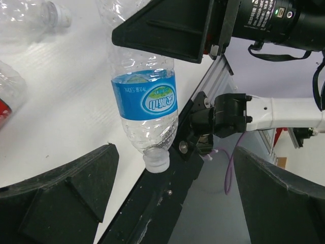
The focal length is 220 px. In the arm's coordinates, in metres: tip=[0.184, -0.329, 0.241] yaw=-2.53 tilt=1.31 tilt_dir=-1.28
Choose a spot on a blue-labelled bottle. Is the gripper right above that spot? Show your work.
Blue-labelled bottle: pixel (145, 99)
Spot straight below the gripper: (50, 165)
Error right in the image ≈ 0.010 m
Error up in the image ≈ 0.051 m
Image right, in the arm's axes = (cos(yaw), sin(yaw)) = (cos(-2.53), sin(-2.53)) = (-0.819, -0.574)
Image up, in the arm's axes = (-sin(yaw), cos(yaw)) = (0.574, -0.819)
Move = error right * image right + error up * image up = 0.010 * (-0.819, -0.574) + 0.051 * (0.574, -0.819) = (0.021, -0.048) m
Goal = tip + move = (0.184, -0.329) + (0.021, -0.048) = (0.205, -0.377) m
Length of the move = sqrt(0.021^2 + (-0.048)^2) = 0.052 m
Lined up (within 0.02 m)? 0.052 >= 0.02, so no
